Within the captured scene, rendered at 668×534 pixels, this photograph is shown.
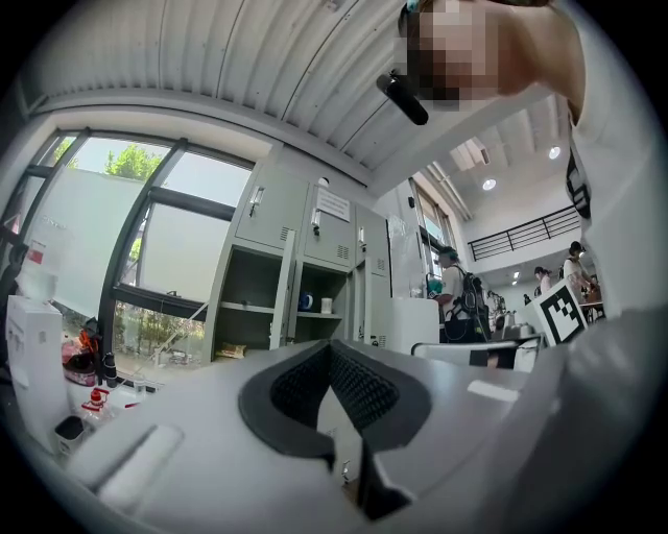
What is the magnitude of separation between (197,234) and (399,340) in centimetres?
170.6

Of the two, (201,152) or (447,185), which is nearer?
(201,152)

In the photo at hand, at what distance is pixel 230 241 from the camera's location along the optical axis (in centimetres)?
51.1

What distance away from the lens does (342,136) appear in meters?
1.46

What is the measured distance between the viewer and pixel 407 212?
253.4cm

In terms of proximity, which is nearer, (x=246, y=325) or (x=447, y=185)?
(x=246, y=325)

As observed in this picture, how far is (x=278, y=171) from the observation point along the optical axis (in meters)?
0.69

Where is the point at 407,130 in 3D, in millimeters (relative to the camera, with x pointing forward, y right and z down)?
(1298, 818, -1441)

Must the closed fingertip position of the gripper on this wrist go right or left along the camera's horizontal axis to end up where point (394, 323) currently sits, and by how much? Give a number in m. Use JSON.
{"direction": "right", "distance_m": 0.372}

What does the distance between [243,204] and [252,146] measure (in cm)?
121.5

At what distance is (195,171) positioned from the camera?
43.58 inches

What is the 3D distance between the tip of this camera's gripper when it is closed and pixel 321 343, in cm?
1.6

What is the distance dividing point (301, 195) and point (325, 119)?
4.138ft

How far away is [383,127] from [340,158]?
0.58m

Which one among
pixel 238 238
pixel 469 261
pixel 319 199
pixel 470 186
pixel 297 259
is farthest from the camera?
pixel 469 261

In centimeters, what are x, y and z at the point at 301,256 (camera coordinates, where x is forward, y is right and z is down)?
(65.6, -12.9, -3.5)

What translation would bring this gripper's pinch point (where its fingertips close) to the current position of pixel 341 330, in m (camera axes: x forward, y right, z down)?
(0.635, 0.042, 0.274)

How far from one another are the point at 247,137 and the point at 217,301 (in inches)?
60.71

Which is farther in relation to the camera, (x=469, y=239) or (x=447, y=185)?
(x=469, y=239)

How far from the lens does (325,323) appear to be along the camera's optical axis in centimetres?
89.9

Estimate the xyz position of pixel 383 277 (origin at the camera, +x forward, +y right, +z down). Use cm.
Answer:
(91.7, 31.2, 8.3)

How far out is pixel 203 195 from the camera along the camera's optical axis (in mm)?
1126

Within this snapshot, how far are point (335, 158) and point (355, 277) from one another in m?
1.55

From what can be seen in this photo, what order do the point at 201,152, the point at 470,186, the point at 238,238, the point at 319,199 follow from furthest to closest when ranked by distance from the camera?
1. the point at 470,186
2. the point at 201,152
3. the point at 319,199
4. the point at 238,238

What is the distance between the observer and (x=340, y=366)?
0.09 meters

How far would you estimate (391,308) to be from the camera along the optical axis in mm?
908

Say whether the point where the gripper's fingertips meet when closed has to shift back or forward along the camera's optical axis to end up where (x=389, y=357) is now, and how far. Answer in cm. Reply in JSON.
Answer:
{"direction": "back", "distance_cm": 3.2}
